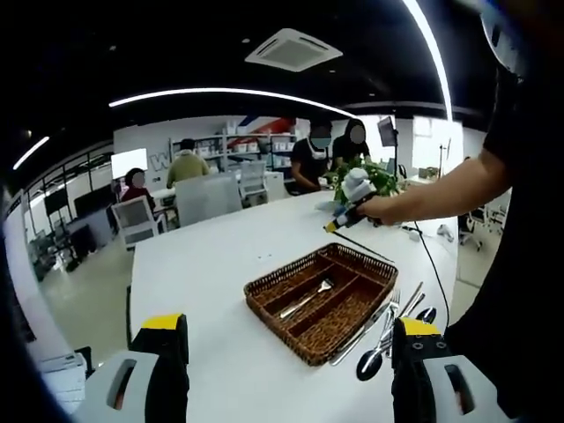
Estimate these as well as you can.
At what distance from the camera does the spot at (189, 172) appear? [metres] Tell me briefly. Seen from the camera, the spot at (189, 172) lies at a depth of 2.029 metres.
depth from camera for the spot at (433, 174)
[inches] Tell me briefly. Relative to the camera, the spot at (433, 174) sits at a depth of 119.4 inches.
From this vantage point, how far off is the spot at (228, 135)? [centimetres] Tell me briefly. Seen from the camera, the spot at (228, 135) lies at a depth of 467.1 centimetres.
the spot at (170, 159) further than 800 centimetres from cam No.
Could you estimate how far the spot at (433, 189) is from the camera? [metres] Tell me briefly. In camera coordinates, the spot at (433, 189) has a depth of 0.301 metres.
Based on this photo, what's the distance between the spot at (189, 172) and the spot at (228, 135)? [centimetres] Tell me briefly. The Euclidean distance from the spot at (189, 172) to the spot at (228, 135) measures 335.3 centimetres.
